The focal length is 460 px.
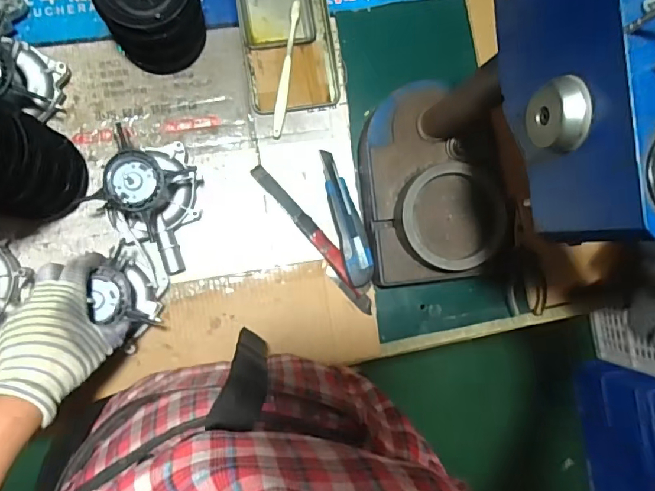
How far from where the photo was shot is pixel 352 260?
0.59 meters

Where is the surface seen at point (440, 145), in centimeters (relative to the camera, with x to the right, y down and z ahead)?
(14.3, -12.7, 58.8)

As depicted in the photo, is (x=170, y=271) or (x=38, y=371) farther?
(x=170, y=271)

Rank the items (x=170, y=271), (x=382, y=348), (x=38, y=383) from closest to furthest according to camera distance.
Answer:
(x=38, y=383) → (x=170, y=271) → (x=382, y=348)

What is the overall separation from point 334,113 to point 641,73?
401 millimetres

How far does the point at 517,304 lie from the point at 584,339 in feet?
3.12

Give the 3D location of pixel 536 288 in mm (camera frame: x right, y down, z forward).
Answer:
(284, 58, 650)

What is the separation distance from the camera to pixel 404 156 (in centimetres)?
58.5

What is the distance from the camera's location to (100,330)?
439 millimetres

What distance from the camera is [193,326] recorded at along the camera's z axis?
0.58 m

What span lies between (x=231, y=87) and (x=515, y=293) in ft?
1.56

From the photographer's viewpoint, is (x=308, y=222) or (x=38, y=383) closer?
(x=38, y=383)

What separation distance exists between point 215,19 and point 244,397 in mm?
496

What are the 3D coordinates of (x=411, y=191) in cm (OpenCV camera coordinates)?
(9.8, -6.4, 54.7)

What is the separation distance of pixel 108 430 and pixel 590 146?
38.2 cm

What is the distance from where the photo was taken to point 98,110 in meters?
0.56

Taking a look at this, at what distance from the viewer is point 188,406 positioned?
332 millimetres

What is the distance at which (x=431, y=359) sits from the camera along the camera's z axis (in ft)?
4.49

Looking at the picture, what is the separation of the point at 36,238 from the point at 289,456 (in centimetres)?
48.3

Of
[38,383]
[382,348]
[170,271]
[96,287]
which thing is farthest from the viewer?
[382,348]

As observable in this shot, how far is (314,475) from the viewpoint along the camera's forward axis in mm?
205

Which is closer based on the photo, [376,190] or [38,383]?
[38,383]

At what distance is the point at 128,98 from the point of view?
0.57 meters
